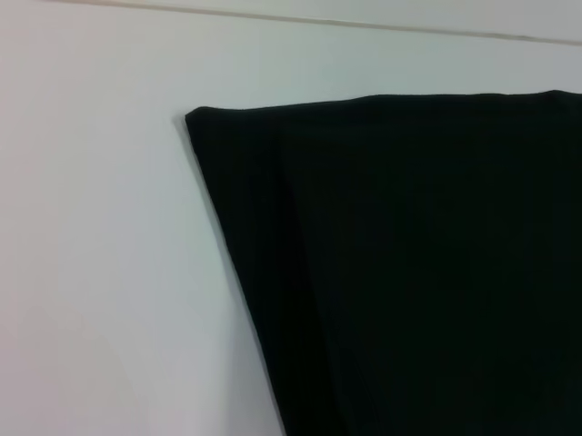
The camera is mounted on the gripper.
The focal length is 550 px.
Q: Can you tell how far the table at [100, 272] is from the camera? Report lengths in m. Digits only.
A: 0.213
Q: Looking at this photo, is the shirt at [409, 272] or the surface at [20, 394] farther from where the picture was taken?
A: shirt at [409, 272]
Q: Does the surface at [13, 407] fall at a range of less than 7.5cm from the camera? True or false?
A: false
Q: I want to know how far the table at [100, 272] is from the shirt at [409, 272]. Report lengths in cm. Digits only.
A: 13.3
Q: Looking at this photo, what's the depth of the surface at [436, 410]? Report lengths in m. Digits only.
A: 0.222
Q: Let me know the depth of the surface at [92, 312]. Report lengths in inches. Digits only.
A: 8.1
